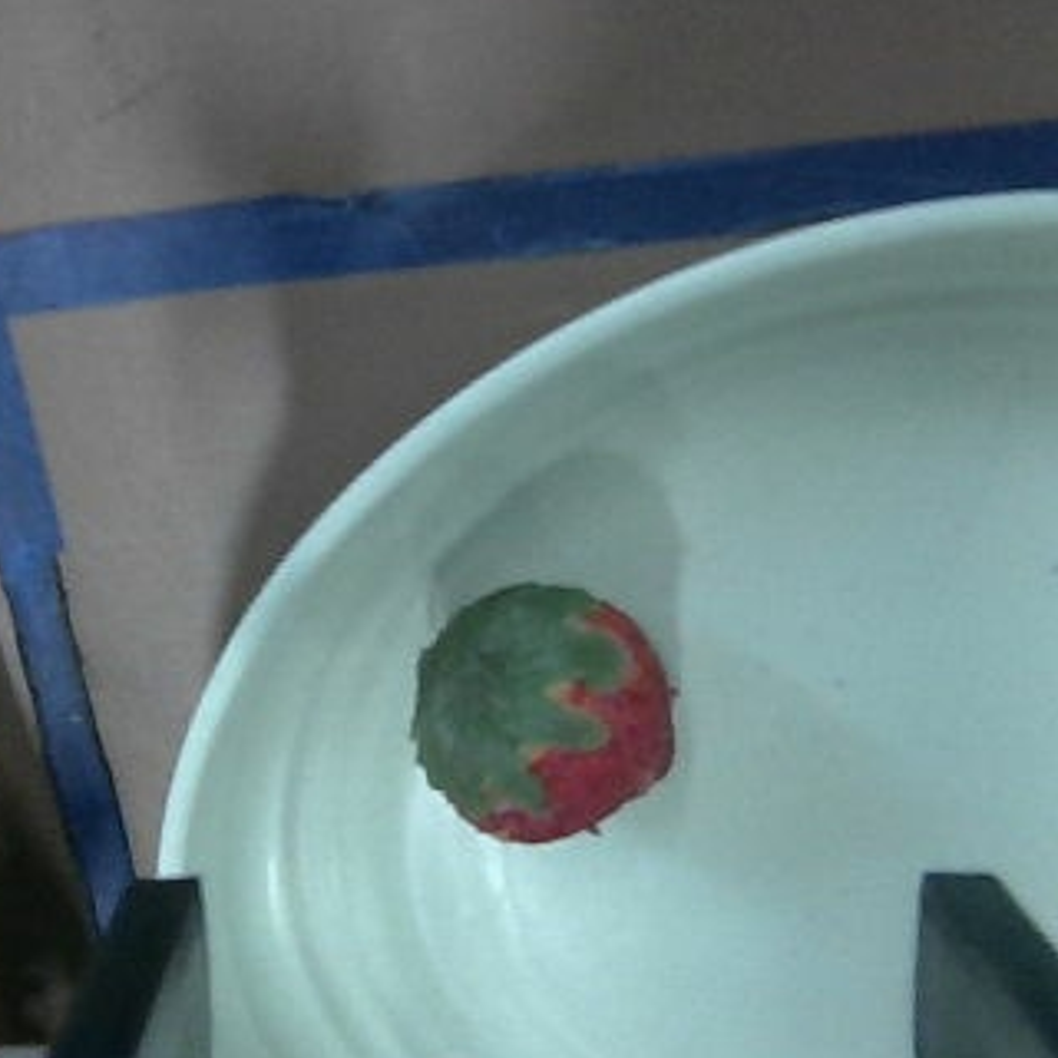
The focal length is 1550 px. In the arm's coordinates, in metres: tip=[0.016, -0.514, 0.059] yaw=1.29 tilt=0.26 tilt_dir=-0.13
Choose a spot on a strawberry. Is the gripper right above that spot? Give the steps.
Strawberry: at (540, 715)
Going straight down, the gripper lands at: (547, 811)
Error right in the picture ≈ -0.001 m
Error up in the picture ≈ 0.011 m
Picture right, in the arm's axes = (cos(yaw), sin(yaw)) = (cos(1.29), sin(1.29)) = (0.277, 0.961)
Picture up, in the arm's axes = (-sin(yaw), cos(yaw)) = (-0.961, 0.277)
Move = error right * picture right + error up * picture up = -0.001 * (0.277, 0.961) + 0.011 * (-0.961, 0.277) = (-0.011, 0.002) m
Goal = tip + move = (0.016, -0.514) + (-0.011, 0.002) = (0.005, -0.512) m
Distance to move = sqrt((-0.011)^2 + 0.002^2) = 0.011 m
Lined up (within 0.02 m)? 0.011 < 0.02, so yes
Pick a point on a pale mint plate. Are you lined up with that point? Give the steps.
Pale mint plate: at (1039, 533)
Going straight down, the gripper lands at: (547, 811)
Error right in the picture ≈ 0.062 m
Error up in the picture ≈ 0.022 m
Picture right, in the arm's axes = (cos(yaw), sin(yaw)) = (cos(1.29), sin(1.29)) = (0.277, 0.961)
Picture up, in the arm's axes = (-sin(yaw), cos(yaw)) = (-0.961, 0.277)
Move = error right * picture right + error up * picture up = 0.062 * (0.277, 0.961) + 0.022 * (-0.961, 0.277) = (-0.004, 0.066) m
Goal = tip + move = (0.016, -0.514) + (-0.004, 0.066) = (0.012, -0.448) m
Distance to move = sqrt((-0.004)^2 + 0.066^2) = 0.066 m
Lined up (within 0.02 m)? 0.066 >= 0.02, so no
